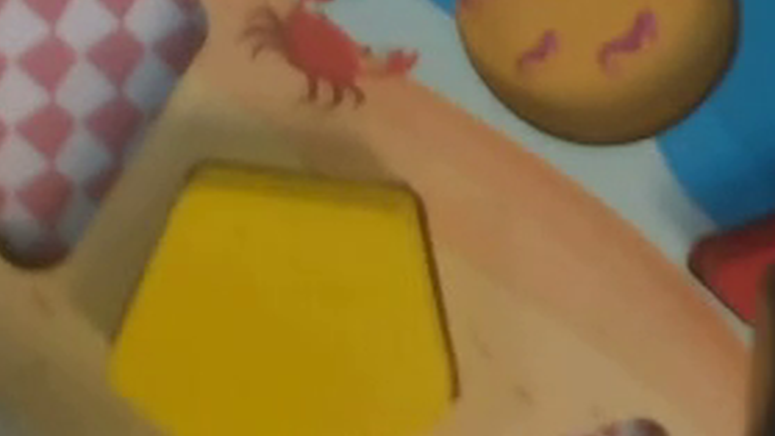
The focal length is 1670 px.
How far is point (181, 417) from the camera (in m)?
0.175
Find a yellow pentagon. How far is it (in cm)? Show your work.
Pixel: (287, 334)
Edge pixels: (122, 323), (451, 359)
Apparent span = sqrt((451 - 122)^2 + (359 - 323)^2) = 331 px
Real span: about 3.4 cm
Distance = focal length * real span / apparent span = 1670 * 3.4 / 331 = 17.2 cm
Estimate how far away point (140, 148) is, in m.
0.176
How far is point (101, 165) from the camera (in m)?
0.180
